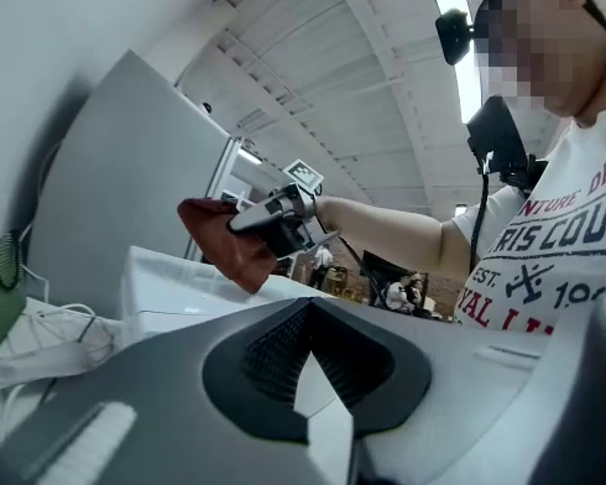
Query: Find the cloth and give the pixel. Write "N/A" for anything that's not in the picture.
Result: (x=220, y=243)
Query: Which object lies further away from the lens, point (x=283, y=115) or point (x=325, y=52)?
Result: My answer is point (x=283, y=115).
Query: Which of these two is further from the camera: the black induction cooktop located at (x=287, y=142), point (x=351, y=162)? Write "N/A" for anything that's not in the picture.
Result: N/A
Query: What is the depth value of point (x=328, y=191)? A rough figure will do.
Result: Maybe 4.4 m.
